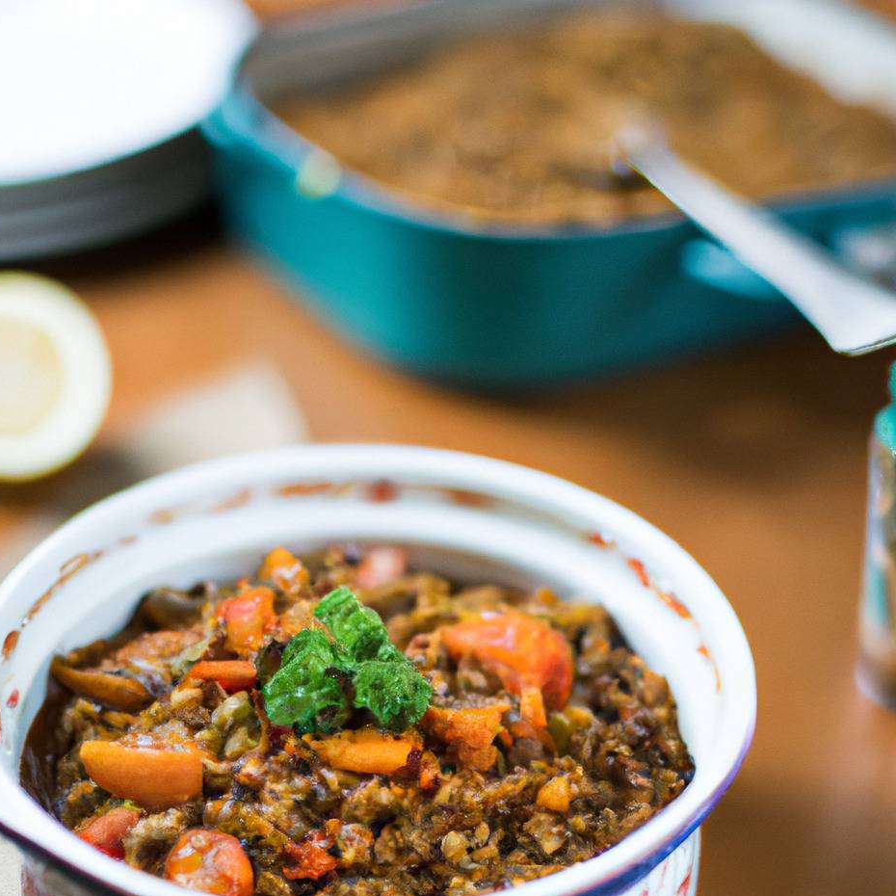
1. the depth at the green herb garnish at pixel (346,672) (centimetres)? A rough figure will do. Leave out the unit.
40
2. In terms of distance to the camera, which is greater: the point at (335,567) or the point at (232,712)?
point at (335,567)
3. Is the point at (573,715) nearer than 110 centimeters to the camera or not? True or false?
True.
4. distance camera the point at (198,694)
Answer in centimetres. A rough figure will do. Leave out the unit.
42
